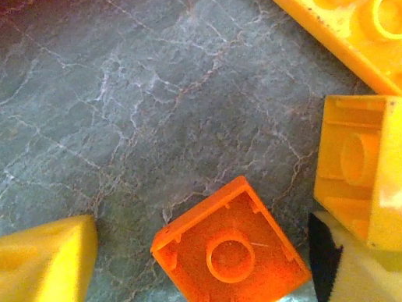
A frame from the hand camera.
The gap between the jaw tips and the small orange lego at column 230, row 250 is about 12 mm.
